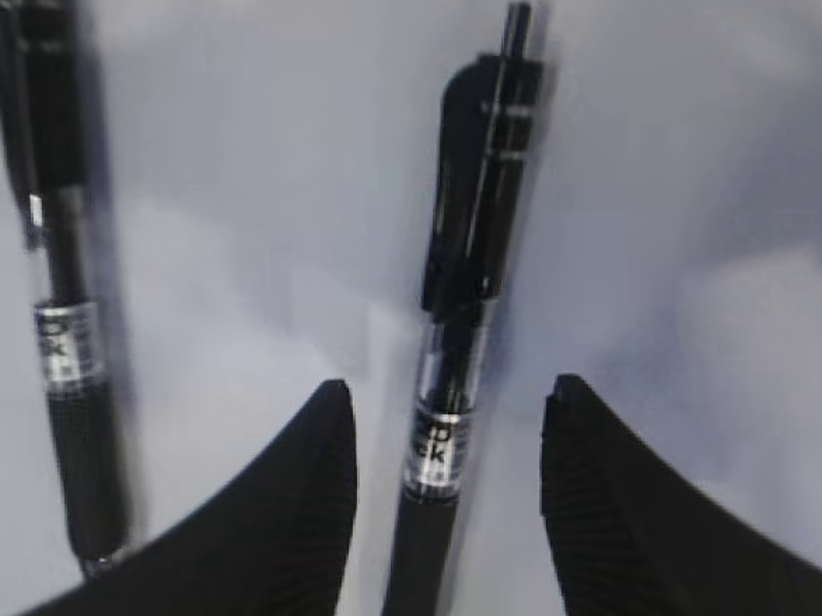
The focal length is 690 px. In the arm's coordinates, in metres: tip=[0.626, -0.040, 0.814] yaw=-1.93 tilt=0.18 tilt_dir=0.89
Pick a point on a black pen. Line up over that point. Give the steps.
Black pen: pixel (471, 307)
Where the gripper would land: (449, 377)
Gap right in the image ~ 0.003 m
Gap up in the image ~ 0.014 m
Image right, in the arm's axes = (cos(yaw), sin(yaw)) = (cos(-1.93), sin(-1.93)) = (-0.352, -0.936)
Image up, in the arm's axes = (-sin(yaw), cos(yaw)) = (0.936, -0.352)
Move = gap right * image right + gap up * image up = 0.003 * (-0.352, -0.936) + 0.014 * (0.936, -0.352) = (0.012, -0.008) m
Target = tip + move = (0.626, -0.040) + (0.012, -0.008) = (0.638, -0.048) m
Length of the move = sqrt(0.012**2 + (-0.008)**2) = 0.014 m
Lined up already (within 0.02 m)? 0.014 < 0.02, so yes
